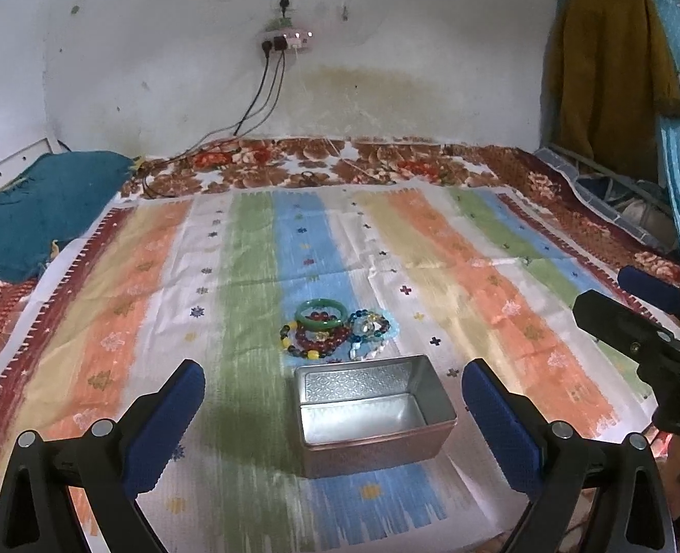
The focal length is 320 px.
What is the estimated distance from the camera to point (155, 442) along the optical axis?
6.9 centimetres

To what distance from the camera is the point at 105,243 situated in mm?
591

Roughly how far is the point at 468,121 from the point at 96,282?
1353mm

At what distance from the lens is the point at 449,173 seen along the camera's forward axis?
39.54 inches

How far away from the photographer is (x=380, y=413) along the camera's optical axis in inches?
12.97

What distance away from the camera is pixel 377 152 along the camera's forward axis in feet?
3.39

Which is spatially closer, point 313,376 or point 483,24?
point 313,376

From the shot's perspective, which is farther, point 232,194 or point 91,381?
point 232,194

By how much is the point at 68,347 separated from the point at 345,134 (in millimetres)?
1066

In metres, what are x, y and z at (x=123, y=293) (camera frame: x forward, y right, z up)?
(0.459, -0.378, -0.030)

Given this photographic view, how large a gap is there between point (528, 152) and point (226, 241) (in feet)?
4.33

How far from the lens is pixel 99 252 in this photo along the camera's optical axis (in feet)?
1.84

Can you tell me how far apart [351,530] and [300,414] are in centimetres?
12.0

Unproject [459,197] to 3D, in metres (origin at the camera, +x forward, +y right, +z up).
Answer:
(0.889, 0.360, 0.239)

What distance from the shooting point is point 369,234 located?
0.66 metres

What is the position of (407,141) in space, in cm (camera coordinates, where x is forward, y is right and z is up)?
(112.1, 26.2, 51.7)

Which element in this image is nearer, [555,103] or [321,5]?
[321,5]

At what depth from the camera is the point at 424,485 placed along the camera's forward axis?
0.25 meters

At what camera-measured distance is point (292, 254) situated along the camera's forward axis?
59.1 cm

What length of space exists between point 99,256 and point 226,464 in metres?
0.56

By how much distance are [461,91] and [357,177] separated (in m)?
0.62

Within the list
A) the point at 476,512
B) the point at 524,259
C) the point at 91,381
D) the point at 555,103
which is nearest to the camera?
the point at 476,512

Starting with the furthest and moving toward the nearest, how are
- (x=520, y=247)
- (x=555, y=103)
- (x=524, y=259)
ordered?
(x=555, y=103) → (x=520, y=247) → (x=524, y=259)
